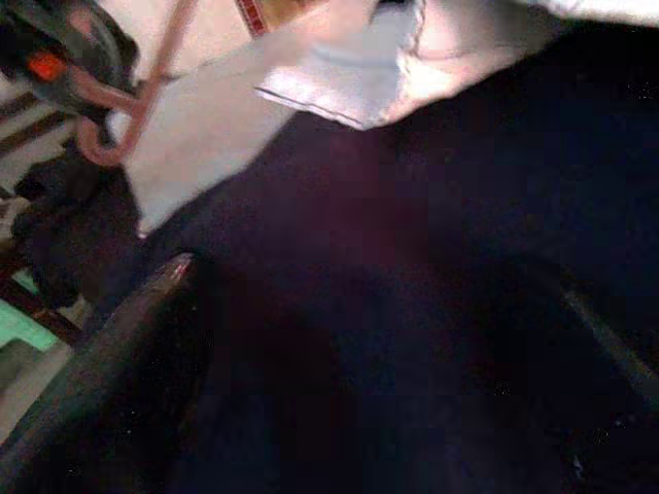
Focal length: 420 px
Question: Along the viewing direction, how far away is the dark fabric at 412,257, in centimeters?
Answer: It's roughly 9.9 centimeters from the lens.

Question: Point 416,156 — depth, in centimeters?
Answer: The depth is 12.4 centimeters.

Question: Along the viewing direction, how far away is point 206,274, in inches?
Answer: Close to 3.6 inches.

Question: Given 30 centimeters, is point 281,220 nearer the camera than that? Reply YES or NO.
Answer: YES

